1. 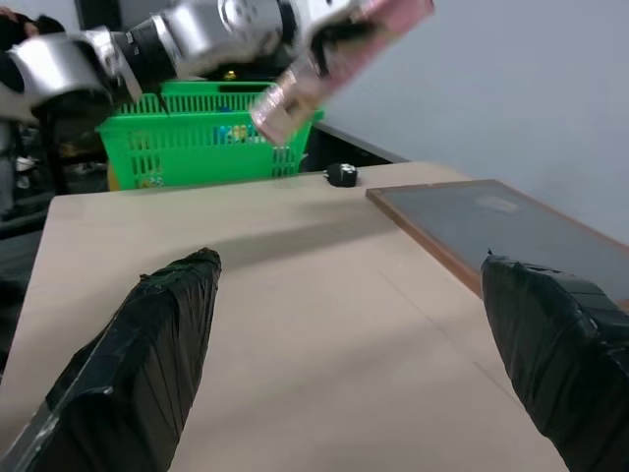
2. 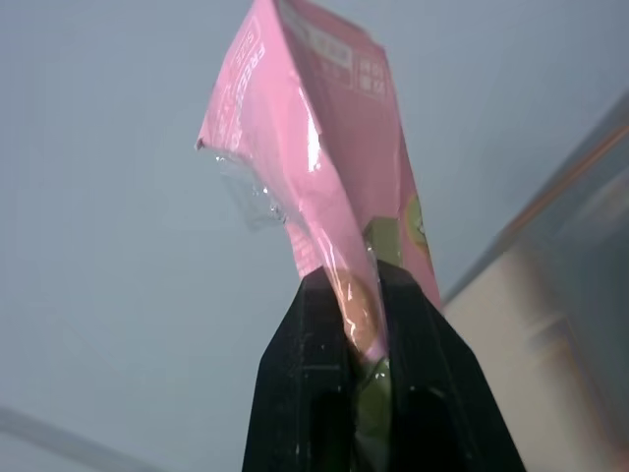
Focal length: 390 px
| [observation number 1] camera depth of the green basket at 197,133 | 62.3 cm. |
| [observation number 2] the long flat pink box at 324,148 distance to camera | 7.8 cm. |
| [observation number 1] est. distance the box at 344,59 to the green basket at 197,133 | 33.0 cm. |
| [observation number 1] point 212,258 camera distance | 10.4 cm. |
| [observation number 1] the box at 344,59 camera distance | 37.2 cm. |
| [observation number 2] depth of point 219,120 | 13.2 cm. |
